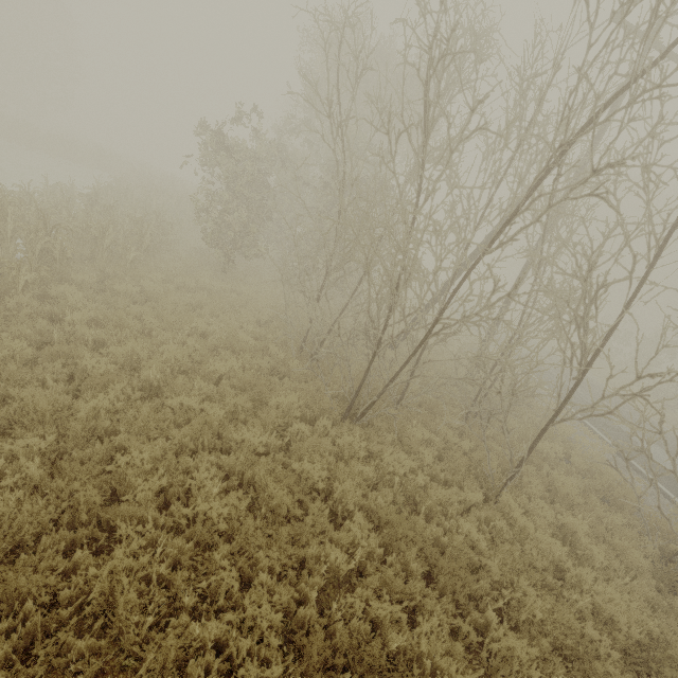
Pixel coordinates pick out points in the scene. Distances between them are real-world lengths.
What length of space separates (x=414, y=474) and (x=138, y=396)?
575 centimetres

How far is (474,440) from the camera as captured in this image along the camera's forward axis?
8945 mm

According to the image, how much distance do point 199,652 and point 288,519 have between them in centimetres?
211

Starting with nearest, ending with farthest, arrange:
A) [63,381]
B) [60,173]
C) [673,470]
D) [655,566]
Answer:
[63,381] → [673,470] → [655,566] → [60,173]

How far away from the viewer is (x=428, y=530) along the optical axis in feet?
19.2

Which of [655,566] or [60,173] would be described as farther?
[60,173]

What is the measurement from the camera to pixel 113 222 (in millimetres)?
12641

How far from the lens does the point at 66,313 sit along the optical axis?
7520mm

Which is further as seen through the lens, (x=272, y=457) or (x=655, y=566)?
(x=655, y=566)

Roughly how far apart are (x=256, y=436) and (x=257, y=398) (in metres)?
1.71

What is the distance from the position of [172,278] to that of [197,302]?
1.64 m

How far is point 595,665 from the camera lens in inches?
174

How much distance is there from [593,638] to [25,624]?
697cm

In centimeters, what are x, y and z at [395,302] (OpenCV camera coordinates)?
(114, -73, 682)

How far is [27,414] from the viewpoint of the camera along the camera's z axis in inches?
205

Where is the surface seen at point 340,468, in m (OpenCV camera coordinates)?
(0.03, 2.30, 6.01)

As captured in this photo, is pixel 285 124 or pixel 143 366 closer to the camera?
pixel 143 366

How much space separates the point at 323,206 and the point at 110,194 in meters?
10.4

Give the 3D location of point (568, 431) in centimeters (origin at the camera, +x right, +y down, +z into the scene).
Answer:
(751, 303, 1109)

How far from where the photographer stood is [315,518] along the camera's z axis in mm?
5309

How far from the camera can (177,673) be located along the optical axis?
3449 mm

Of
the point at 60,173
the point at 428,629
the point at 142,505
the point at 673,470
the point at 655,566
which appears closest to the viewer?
the point at 428,629
